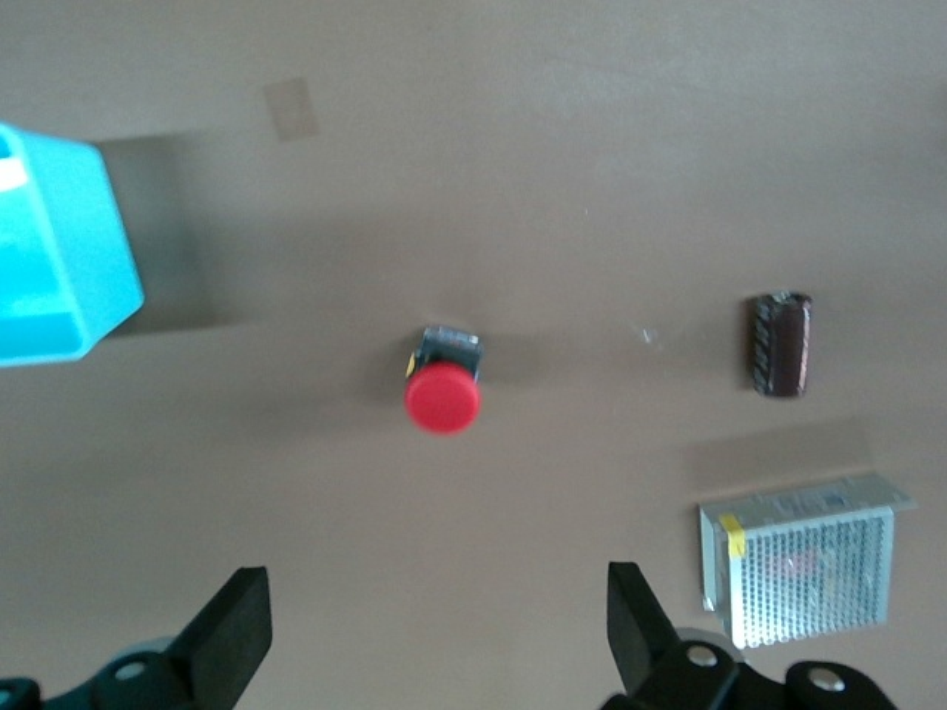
To put the cyan box seen at column 68, row 246 dead centre, is aiming the camera a bit more to the right the correct fix?
no
Which side of the image is free of the cyan box seen at column 68, row 246, left or right?
right
